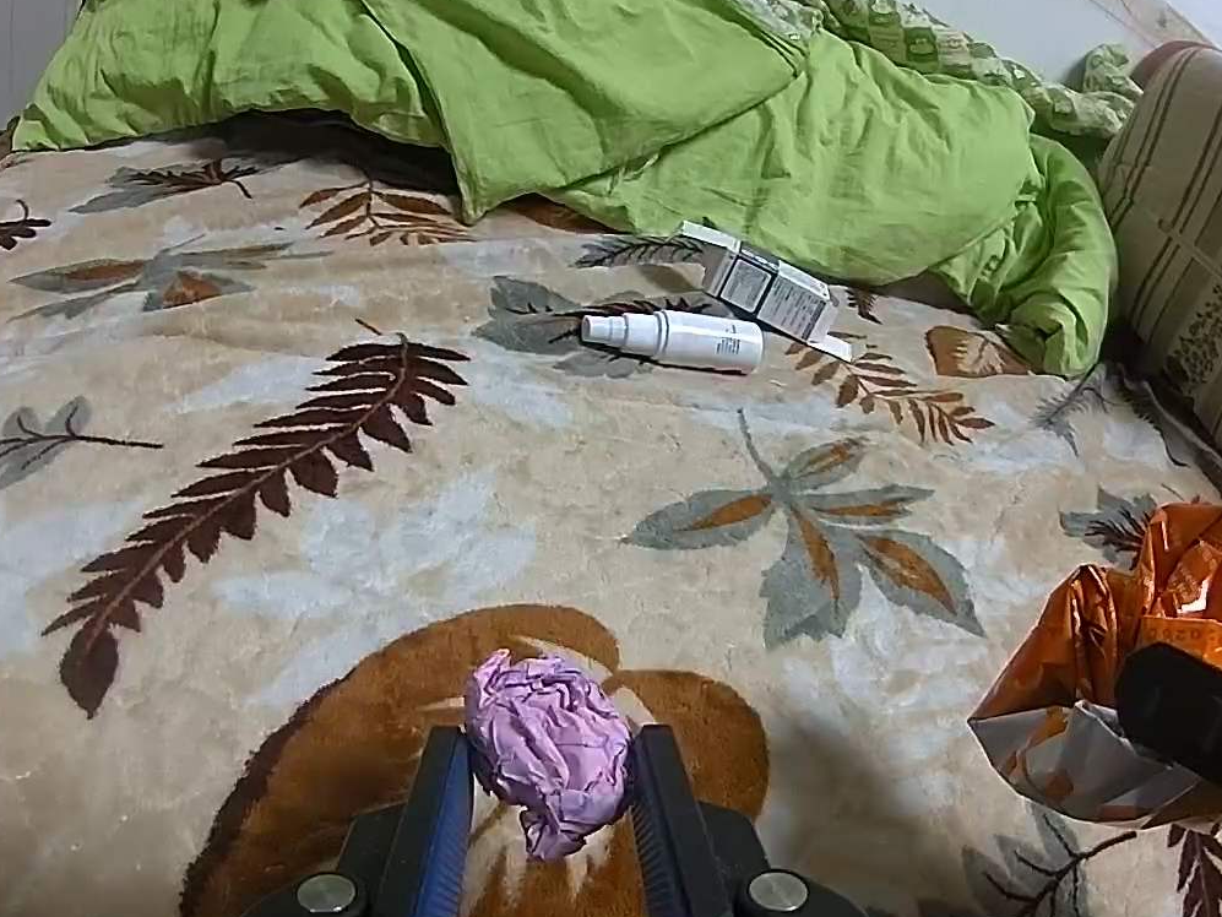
Q1. Which of the crumpled purple paper ball or the orange wrapper does not have the other one to its right, from the camera's view?
A1. the orange wrapper

Q2. After a vertical flip of this frame, where would the orange wrapper appear: right or left?
A2. right

